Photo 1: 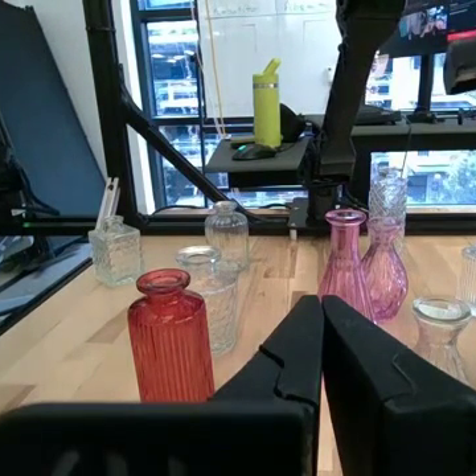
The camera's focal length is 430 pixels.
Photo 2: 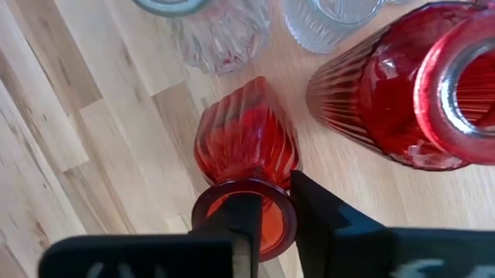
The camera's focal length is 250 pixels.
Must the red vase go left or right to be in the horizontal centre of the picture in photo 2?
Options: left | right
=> left
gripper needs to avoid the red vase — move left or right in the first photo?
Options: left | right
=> right
